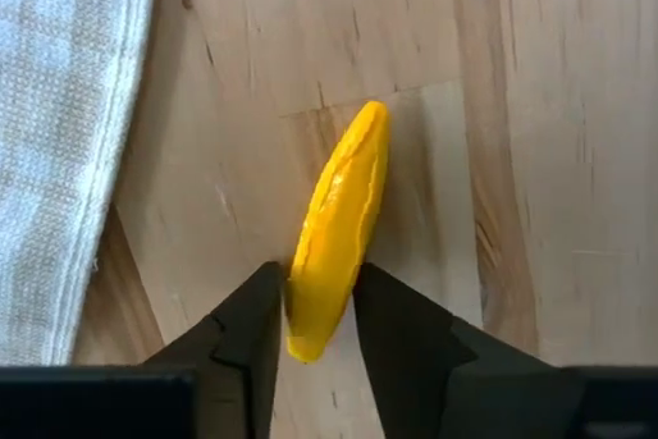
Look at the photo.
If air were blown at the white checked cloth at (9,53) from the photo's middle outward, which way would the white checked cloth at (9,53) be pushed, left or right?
left
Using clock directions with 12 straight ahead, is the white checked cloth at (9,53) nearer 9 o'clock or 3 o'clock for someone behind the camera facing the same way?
9 o'clock
